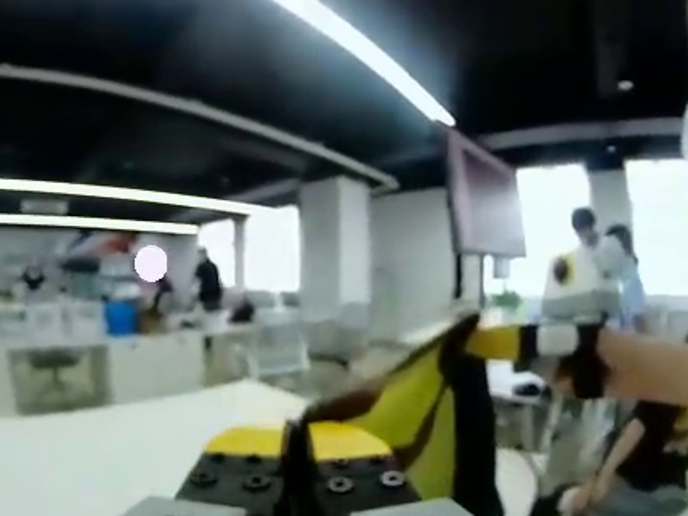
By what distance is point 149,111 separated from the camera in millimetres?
2810

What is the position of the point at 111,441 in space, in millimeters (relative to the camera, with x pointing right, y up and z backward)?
(-612, -498, -663)

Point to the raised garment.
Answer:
(417, 407)

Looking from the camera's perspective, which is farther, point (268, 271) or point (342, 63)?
point (268, 271)

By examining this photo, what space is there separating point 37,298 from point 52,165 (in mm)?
2379

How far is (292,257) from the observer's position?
6.16m

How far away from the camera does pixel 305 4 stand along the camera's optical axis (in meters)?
1.38

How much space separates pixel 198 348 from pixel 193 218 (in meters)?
4.63

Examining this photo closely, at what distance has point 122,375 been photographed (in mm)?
1951

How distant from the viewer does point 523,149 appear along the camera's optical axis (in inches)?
164.16

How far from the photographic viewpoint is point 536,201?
4.34m

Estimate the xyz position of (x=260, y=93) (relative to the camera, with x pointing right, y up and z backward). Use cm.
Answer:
(-76.7, 163.1, -301.7)

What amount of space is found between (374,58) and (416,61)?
0.96m

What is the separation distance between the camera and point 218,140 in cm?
375.5

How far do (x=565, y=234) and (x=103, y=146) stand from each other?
20.173 ft

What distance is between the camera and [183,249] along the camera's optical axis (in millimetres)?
6719

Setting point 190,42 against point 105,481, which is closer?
point 105,481

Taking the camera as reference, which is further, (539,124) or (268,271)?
(268,271)
